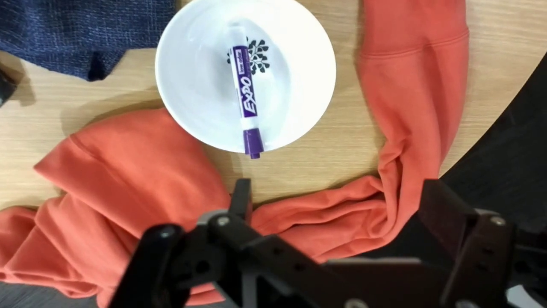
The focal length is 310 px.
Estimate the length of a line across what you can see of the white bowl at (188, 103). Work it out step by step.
Physical size ~ 15.1 cm
Opposite edges: (156, 79), (335, 79)
Size in pixels = 335 - 156 = 179 px
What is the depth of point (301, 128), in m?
0.305
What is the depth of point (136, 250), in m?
0.098
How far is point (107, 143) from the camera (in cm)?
32.7
